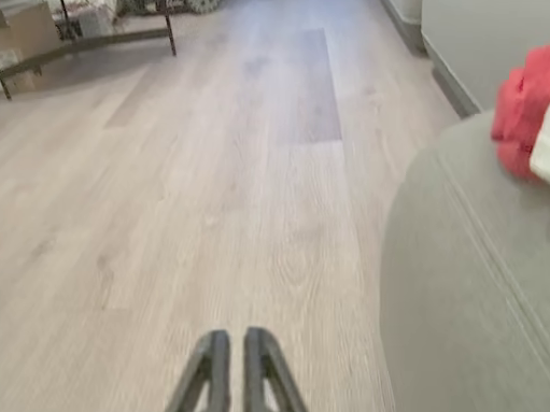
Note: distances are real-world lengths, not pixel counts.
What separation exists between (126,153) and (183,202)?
0.384 meters

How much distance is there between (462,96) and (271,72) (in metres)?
0.853

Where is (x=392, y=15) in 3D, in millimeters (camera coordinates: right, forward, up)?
(445, 2191, 722)

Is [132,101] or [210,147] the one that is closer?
[210,147]

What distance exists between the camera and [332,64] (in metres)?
1.922

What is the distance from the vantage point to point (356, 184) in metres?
1.175

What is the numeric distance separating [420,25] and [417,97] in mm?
338

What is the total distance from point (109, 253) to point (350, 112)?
789 millimetres

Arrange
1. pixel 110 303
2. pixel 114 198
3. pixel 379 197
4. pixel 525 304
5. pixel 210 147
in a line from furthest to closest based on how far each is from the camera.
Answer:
pixel 210 147
pixel 114 198
pixel 379 197
pixel 110 303
pixel 525 304

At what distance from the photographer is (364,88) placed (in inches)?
66.09

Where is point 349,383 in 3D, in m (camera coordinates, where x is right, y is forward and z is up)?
(0.098, 0.702, -0.236)

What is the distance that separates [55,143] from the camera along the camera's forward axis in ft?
5.430

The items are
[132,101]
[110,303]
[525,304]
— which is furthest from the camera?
[132,101]

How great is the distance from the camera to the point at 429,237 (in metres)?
0.413

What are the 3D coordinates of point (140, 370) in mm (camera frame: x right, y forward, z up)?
(-198, 766, -244)

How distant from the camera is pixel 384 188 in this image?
44.74 inches

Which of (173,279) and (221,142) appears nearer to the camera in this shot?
(173,279)

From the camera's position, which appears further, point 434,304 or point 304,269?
point 304,269

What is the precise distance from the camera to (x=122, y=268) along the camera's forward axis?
1.004 meters

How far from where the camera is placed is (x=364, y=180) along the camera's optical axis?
3.893 ft

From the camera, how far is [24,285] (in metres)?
0.997

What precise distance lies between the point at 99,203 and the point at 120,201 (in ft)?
0.164

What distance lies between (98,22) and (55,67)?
0.408 m
